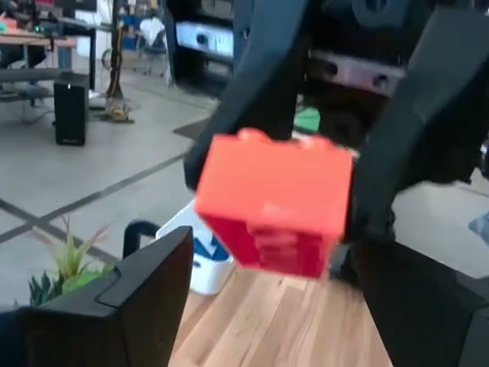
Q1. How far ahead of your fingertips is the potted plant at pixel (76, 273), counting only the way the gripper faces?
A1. It's 19.8cm.

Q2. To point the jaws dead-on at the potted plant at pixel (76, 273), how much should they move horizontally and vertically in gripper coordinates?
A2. Move the gripper 19.4cm to the left and 15.0cm down.

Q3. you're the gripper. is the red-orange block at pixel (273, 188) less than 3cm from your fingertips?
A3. no

